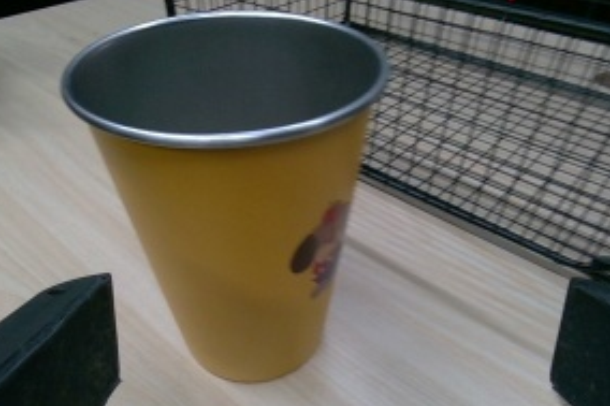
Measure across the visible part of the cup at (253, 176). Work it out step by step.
True size ≈ 7.0 cm
Edge pixels: (137, 235), (367, 119)
Size in the image = √((367 − 137)² + (235 − 119)²) = 258 px
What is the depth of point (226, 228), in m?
0.12
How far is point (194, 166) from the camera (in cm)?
10.2
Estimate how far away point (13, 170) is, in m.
0.29
